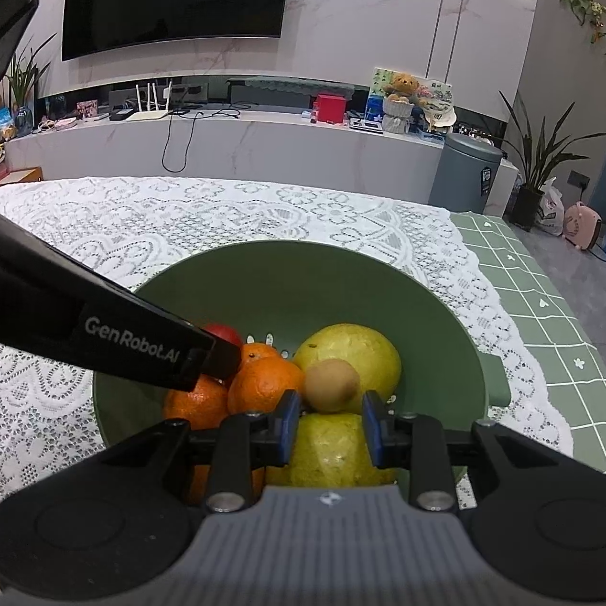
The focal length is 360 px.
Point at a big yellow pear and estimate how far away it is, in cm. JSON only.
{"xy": [361, 355], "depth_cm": 20.2}
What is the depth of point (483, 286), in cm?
38.7
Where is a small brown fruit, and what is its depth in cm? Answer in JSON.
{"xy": [332, 384], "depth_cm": 17.3}
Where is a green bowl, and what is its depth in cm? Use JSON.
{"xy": [289, 248], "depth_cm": 23.8}
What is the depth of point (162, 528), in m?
0.046
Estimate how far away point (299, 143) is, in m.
1.404
